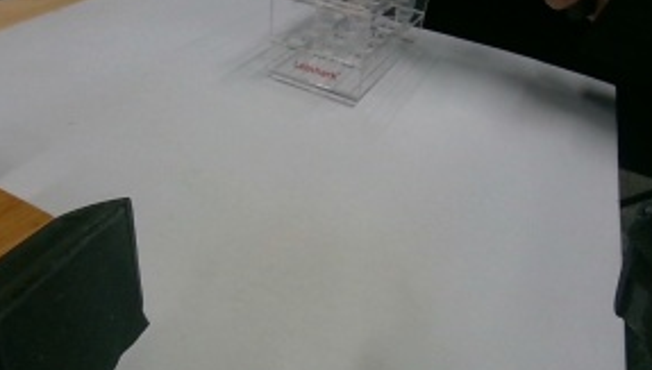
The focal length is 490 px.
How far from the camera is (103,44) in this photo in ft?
1.374

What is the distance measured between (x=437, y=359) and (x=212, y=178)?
0.548ft

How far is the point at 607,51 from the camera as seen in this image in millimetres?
400

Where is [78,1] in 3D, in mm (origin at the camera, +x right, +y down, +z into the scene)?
(-263, -196, 531)

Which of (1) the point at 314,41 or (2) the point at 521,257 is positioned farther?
(1) the point at 314,41

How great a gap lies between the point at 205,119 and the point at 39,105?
0.366 feet

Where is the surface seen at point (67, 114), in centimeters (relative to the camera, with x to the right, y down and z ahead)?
(-17.5, -4.8, 33.6)

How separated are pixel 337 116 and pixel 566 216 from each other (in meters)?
0.174

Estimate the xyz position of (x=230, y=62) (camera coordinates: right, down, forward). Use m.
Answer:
(-0.081, -0.104, 0.423)

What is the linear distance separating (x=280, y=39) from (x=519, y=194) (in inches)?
10.42

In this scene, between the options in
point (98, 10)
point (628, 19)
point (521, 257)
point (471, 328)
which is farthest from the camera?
point (98, 10)

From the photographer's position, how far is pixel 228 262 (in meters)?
0.253

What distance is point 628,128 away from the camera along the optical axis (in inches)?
45.69

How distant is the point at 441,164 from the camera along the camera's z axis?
1.119 feet

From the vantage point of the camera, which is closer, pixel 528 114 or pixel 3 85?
pixel 3 85

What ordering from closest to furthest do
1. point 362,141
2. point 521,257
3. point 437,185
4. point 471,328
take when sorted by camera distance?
point 471,328
point 521,257
point 437,185
point 362,141

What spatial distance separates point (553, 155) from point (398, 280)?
18.7 cm

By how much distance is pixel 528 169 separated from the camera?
0.349m

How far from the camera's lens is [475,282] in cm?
26.0

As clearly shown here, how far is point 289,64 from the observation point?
42.9cm

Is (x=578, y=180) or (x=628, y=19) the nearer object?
(x=578, y=180)

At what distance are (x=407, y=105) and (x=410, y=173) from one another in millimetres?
91

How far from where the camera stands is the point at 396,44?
0.493 metres
